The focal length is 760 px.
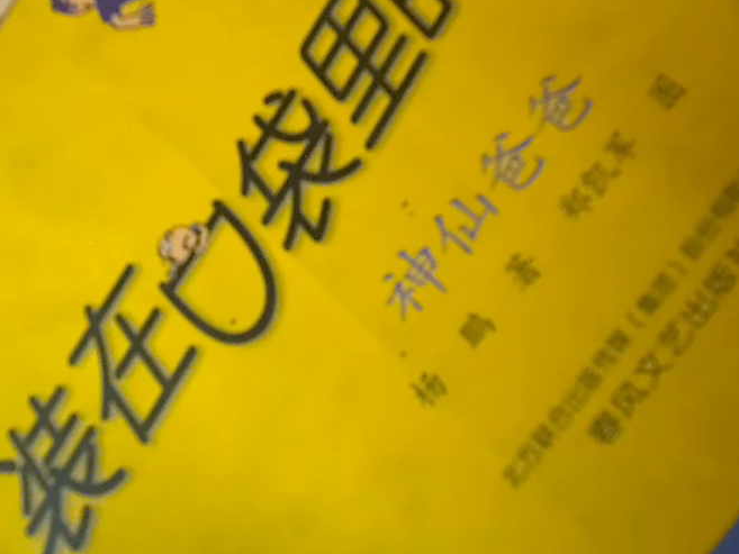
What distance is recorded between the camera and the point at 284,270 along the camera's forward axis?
85 mm

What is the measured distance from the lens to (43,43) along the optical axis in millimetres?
93

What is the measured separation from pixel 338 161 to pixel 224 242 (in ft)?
0.051

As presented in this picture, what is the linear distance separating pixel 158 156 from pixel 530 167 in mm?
43

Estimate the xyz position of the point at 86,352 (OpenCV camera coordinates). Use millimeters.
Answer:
(-33, 8, 85)

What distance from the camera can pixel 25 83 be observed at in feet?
0.302

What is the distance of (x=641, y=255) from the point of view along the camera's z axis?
8.3cm

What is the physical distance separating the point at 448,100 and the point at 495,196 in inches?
0.46

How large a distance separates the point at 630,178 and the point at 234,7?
0.049 m

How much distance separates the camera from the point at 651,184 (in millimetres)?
85

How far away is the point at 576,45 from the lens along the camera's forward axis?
0.088 metres

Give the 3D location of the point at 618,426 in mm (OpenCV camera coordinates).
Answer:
(25, 14, 80)

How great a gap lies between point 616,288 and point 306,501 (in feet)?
0.127

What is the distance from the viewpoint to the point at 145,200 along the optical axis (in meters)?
0.088

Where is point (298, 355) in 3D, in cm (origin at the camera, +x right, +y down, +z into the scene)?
(-0.8, 0.8, 8.3)

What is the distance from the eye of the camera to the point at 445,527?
79 mm

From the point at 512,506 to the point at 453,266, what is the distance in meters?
0.024

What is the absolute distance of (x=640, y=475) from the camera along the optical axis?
0.260 feet
